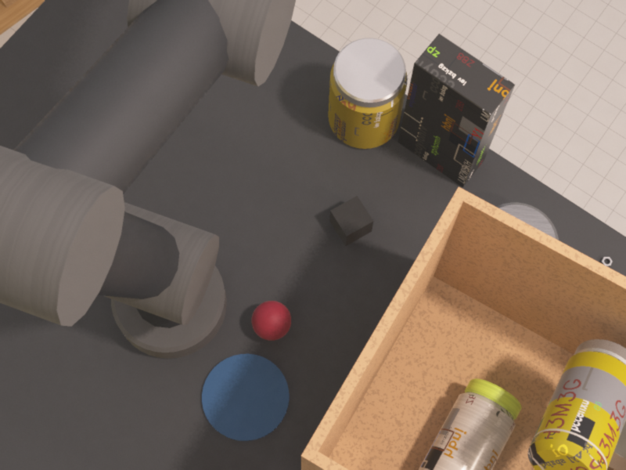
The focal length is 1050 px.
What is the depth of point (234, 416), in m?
1.034
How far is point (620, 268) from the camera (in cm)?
109.2
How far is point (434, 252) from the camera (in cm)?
88.0
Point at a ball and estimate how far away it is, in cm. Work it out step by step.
Pixel: (271, 320)
Edges: (271, 301), (271, 340)
Apparent size = 340 - 301 = 39 px
Physical size ~ 3.9 cm
Depth = focal length * physical size / apparent size = 1050 * 3.9 / 39 = 105.0 cm
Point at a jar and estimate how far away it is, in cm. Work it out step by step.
Pixel: (367, 92)
Edges: (330, 88), (404, 98)
Apparent size = sqrt((404 - 330)**2 + (98 - 88)**2) = 75 px
Physical size ~ 7.5 cm
Depth = focal length * physical size / apparent size = 1050 * 7.5 / 75 = 105.0 cm
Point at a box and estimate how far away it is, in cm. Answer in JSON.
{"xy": [452, 110], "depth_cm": 99.2}
